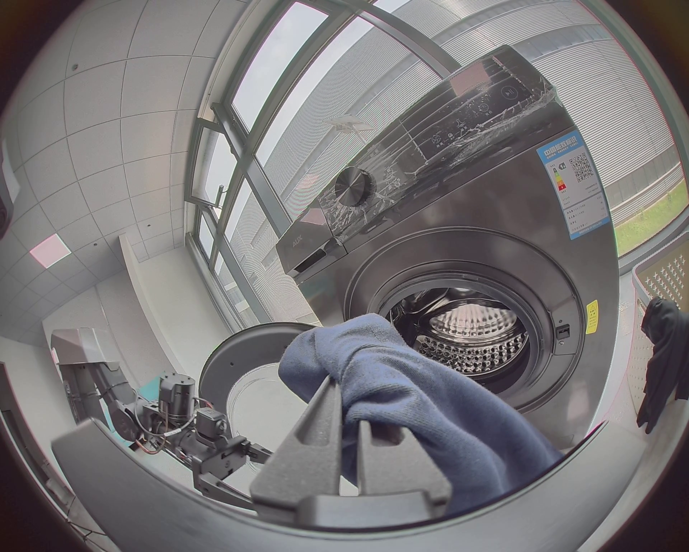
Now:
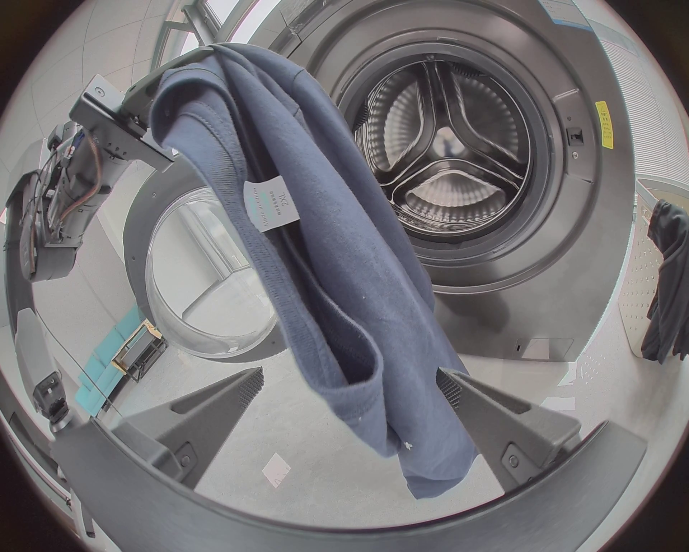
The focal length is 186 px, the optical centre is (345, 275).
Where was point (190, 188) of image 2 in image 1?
[264, 362]
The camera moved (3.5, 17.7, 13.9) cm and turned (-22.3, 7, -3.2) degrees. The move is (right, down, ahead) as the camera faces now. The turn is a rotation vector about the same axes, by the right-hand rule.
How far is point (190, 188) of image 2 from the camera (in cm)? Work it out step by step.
Same point in image 1: (264, 362)
Lens distortion: too large to triangulate
Estimated depth ≈ 23.8 cm
